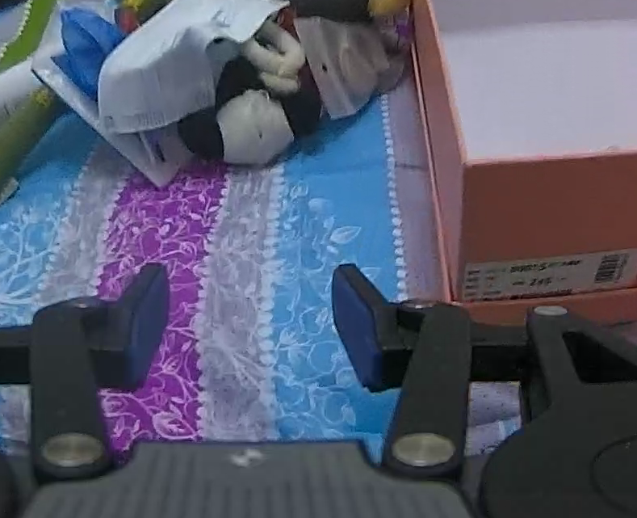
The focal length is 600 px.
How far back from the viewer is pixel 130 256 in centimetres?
38.3

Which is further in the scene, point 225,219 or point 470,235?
point 225,219

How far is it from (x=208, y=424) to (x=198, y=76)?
241 mm

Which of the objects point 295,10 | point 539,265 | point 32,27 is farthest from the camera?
point 32,27

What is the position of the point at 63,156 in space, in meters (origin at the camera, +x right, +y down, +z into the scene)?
(-0.212, -0.081, 0.463)

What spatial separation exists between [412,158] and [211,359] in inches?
7.94

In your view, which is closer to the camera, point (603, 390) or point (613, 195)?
point (603, 390)

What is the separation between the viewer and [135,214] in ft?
1.331

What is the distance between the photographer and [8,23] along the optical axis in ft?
2.056

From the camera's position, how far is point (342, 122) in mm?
462

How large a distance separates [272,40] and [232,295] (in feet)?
0.686

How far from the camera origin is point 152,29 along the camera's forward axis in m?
0.417

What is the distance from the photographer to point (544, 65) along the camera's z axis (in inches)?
18.75

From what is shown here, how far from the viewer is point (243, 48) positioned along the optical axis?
0.410 meters

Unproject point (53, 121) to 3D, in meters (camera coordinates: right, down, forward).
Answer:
(-0.216, -0.107, 0.446)

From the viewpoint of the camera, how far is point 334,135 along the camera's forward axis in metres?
0.451

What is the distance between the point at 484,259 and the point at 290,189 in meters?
0.177

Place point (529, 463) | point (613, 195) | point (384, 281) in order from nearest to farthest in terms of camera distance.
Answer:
1. point (529, 463)
2. point (613, 195)
3. point (384, 281)

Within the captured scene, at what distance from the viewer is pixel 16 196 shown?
438 mm

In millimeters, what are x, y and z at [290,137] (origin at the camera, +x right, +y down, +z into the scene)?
(-20, -88, 430)

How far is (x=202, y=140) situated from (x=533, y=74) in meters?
0.281

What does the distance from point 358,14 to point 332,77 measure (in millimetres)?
60

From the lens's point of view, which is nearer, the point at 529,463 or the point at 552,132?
the point at 529,463
